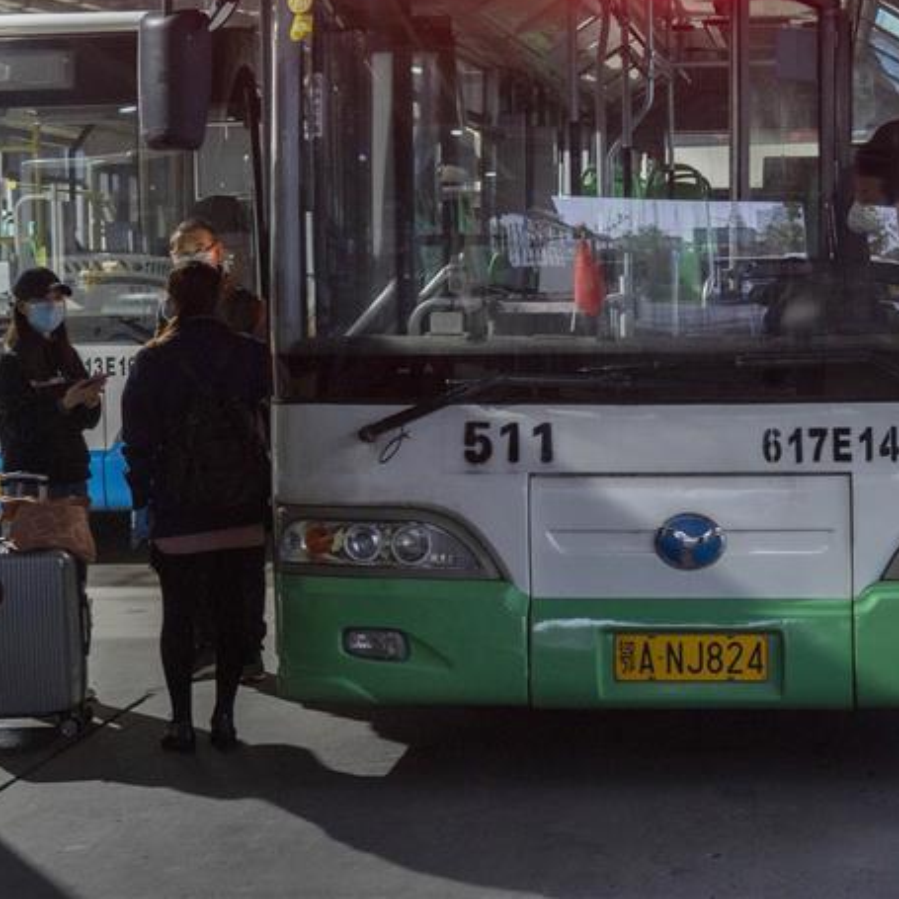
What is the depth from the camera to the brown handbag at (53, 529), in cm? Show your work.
Opposite edges: (2, 529), (91, 529)
True span parallel to the image plane ~ 31.7 cm
Span in pixels = 91 - 2 = 89 px
Focal length ~ 1940 px
Depth = focal length * true span / span in pixels = 1940 * 31.7 / 89 = 691.0 cm
